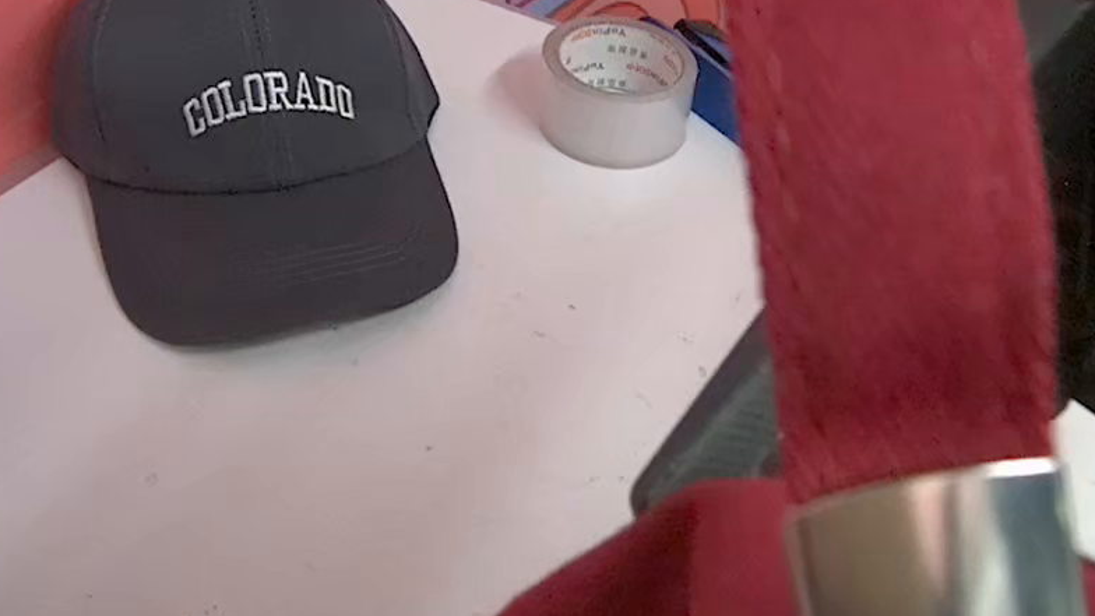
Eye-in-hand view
Query: Estimate the camera's range to the strap near (883, 50). Report lengths in centimetres. Round it. Spell it out.
Result: six centimetres
Query: The small shiny metal buckle and the tape roll near (612, 69): which is further from the camera?
Result: the tape roll
Query: How broad is the tape roll near (612, 69), in centimetres? Round it. Spell it out.
Result: nine centimetres
